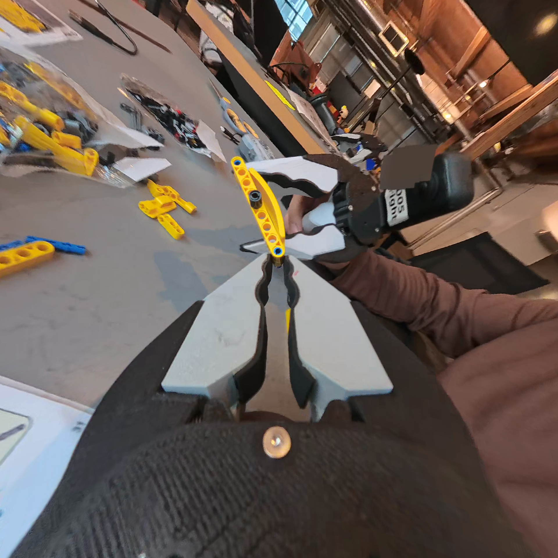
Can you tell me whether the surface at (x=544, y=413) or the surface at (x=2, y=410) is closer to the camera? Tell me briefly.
The surface at (x=2, y=410) is nearer the lens.
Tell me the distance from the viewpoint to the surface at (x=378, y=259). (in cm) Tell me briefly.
36.9 cm or so.
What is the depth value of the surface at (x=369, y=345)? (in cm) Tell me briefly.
7.6 cm.
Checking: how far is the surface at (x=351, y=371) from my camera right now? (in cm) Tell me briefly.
6.8 cm.
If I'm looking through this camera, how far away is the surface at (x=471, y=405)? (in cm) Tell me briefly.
Estimated at 25.9 cm.
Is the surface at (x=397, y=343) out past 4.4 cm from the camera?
Yes
